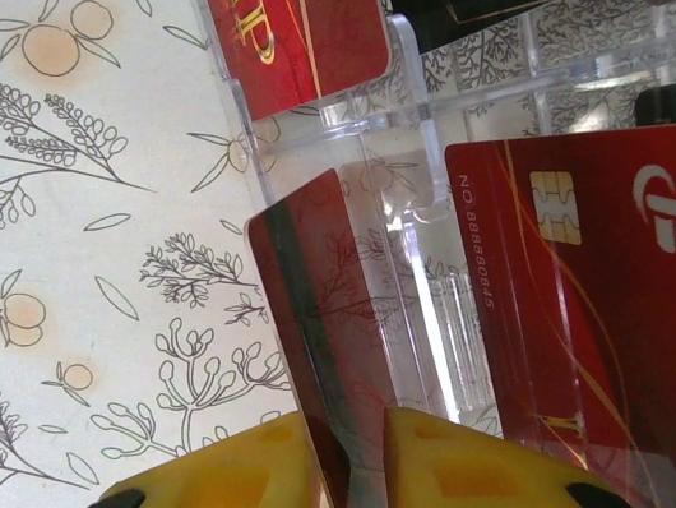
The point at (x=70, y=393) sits 12.5cm from the camera.
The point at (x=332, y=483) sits 8.3cm from the camera.
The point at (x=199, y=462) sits 7.1cm from the camera.
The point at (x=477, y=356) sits 12.0cm from the camera.
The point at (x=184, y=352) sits 12.6cm from the camera.
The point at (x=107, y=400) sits 12.7cm from the camera.
